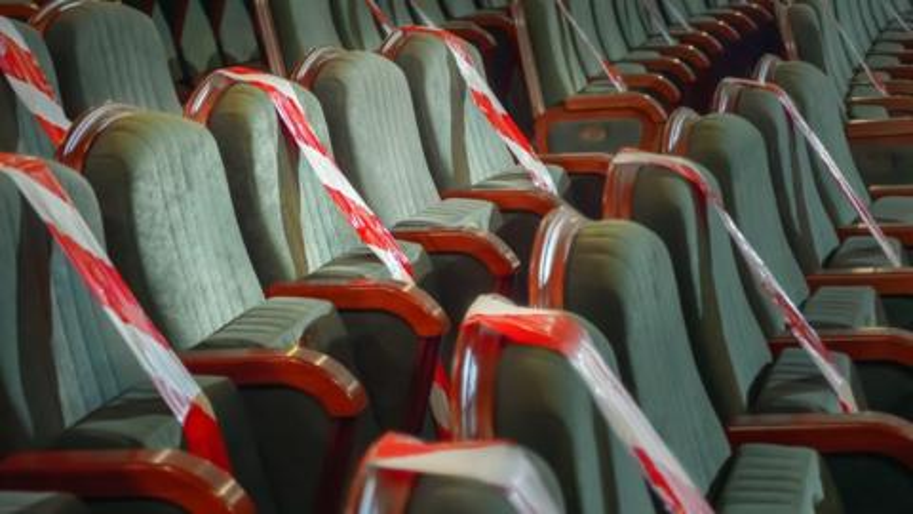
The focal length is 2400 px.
The surface at (179,273) lies at roughly 4.97 m from the camera.
The seat backrest @ (647,337) lies at roughly 4.43 m from the camera.
The wooden armrest @ (286,374) lies at roughly 4.78 m from the camera.
The seat cushion @ (271,324) lies at roughly 4.97 m from the camera.
The surface at (419,252) lies at roughly 5.70 m from the camera.
The surface at (118,35) lies at roughly 5.81 m from the camera.
The photo places the surface at (691,292) at a depth of 4.94 m.
The 3D distance between the wooden armrest @ (286,374) and the seat cushion @ (271,324) comes to 0.21 m.
